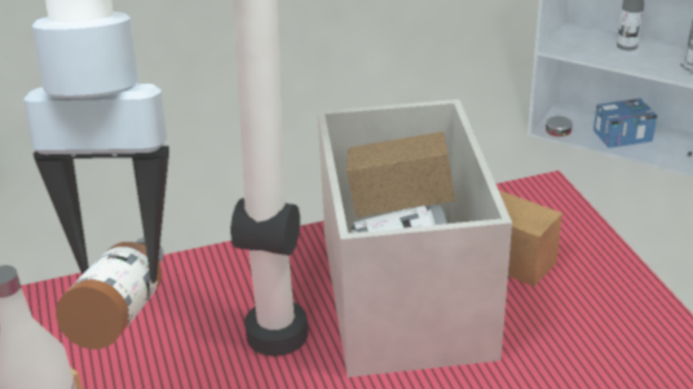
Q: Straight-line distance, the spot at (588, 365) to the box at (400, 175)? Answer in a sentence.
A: The direct distance between the spot at (588, 365) and the box at (400, 175) works out to 34 cm.
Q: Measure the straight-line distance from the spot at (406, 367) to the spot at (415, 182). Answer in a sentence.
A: The segment joining the spot at (406, 367) and the spot at (415, 182) has a length of 24 cm.
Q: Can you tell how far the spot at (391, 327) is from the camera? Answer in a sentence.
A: From where the picture was taken, the spot at (391, 327) is about 120 cm away.
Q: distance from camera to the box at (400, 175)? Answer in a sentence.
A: In camera coordinates, the box at (400, 175) has a depth of 123 cm.
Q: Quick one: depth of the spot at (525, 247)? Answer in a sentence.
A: The distance between the lens and the spot at (525, 247) is 135 cm.
